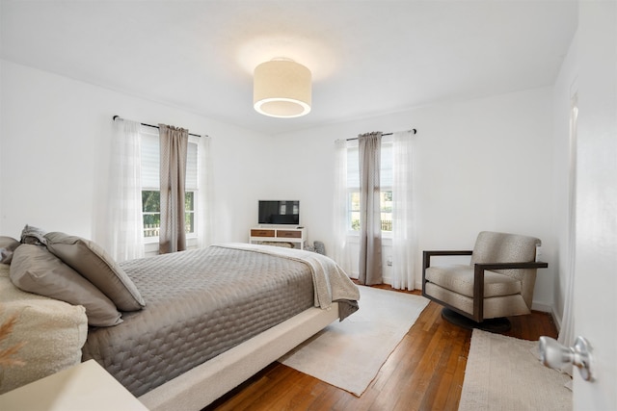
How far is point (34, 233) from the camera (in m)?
1.582
